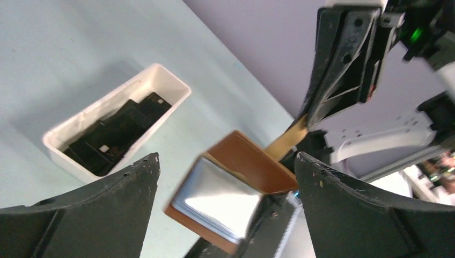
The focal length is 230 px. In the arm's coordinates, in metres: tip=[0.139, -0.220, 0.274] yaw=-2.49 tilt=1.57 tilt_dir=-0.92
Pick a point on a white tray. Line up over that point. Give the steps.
White tray: at (161, 74)
Going straight down, the gripper lands at: (128, 247)
Offset right in the picture ≈ -0.029 m (measured parallel to the ground, though from here the point appears right of the landing spot)
Offset up in the picture ≈ 0.324 m
Picture right, in the arm's axes = (cos(yaw), sin(yaw)) = (cos(-2.49), sin(-2.49)) = (-0.795, -0.606)
Picture up, in the arm's axes = (-sin(yaw), cos(yaw)) = (0.606, -0.795)
Move = offset right × picture right + offset up × picture up = -0.029 × (-0.795, -0.606) + 0.324 × (0.606, -0.795) = (0.219, -0.240) m
New position = tip + move = (0.139, -0.220) + (0.219, -0.240) = (0.358, -0.460) m
Length of the move = √(0.219² + (-0.240)²) = 0.325 m
Lined up to begin with (within 0.02 m)? 0.325 ≥ 0.02, so no
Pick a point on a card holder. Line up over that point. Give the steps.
Card holder: at (252, 167)
Going straight down, the gripper lands at: (128, 247)
Offset right in the picture ≈ 0.078 m
Offset up in the picture ≈ 0.053 m
Picture right, in the arm's axes = (cos(yaw), sin(yaw)) = (cos(-2.49), sin(-2.49)) = (-0.795, -0.606)
Picture up, in the arm's axes = (-sin(yaw), cos(yaw)) = (0.606, -0.795)
Move = offset right × picture right + offset up × picture up = 0.078 × (-0.795, -0.606) + 0.053 × (0.606, -0.795) = (-0.030, -0.089) m
New position = tip + move = (0.139, -0.220) + (-0.030, -0.089) = (0.109, -0.309) m
Length of the move = √((-0.030)² + (-0.089)²) = 0.094 m
Lined up to begin with (within 0.02 m)? 0.094 ≥ 0.02, so no
